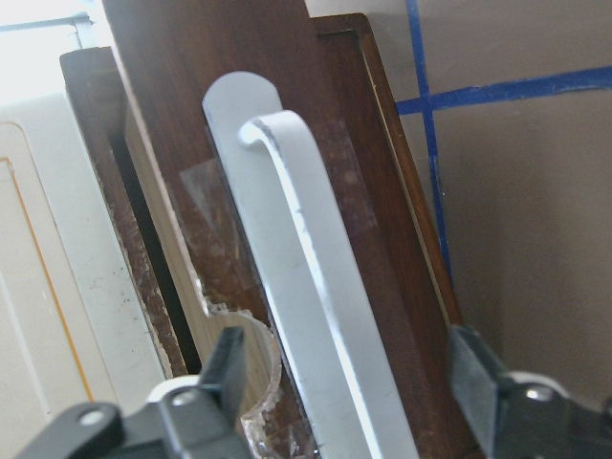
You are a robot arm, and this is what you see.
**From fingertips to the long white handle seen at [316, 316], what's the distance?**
~13 mm

